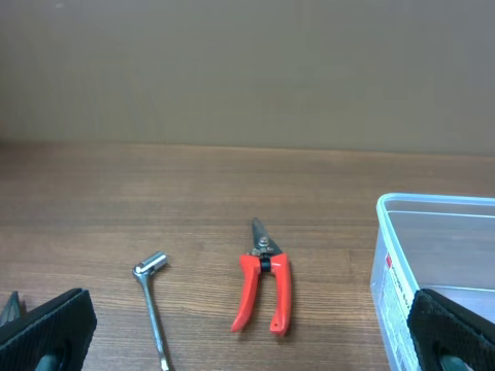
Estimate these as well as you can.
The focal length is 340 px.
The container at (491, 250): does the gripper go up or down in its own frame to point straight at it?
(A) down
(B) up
(A)
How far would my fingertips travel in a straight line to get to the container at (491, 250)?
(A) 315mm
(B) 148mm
(A)
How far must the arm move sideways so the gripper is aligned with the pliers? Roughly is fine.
Right by 13mm
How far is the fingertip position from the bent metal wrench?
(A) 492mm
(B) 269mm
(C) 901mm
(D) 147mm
(B)
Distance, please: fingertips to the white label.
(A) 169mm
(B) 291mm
(A)
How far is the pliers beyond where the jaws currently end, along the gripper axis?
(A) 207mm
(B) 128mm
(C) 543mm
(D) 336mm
(A)
